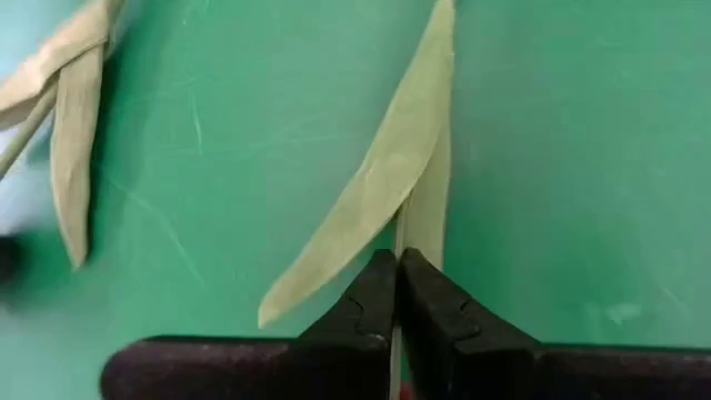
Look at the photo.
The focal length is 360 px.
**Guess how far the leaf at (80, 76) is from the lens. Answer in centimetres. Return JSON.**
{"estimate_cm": 13.4}

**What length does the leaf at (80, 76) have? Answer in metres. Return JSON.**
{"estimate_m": 0.071}

